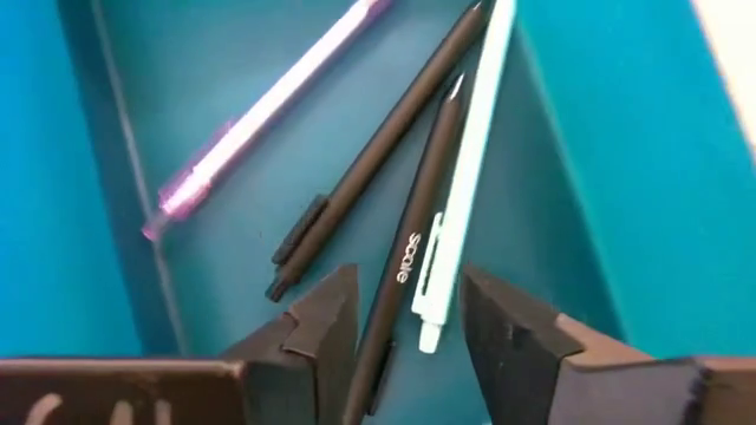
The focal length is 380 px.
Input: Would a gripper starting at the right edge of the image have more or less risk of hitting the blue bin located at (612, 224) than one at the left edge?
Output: More
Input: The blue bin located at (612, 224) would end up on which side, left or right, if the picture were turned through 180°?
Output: Left
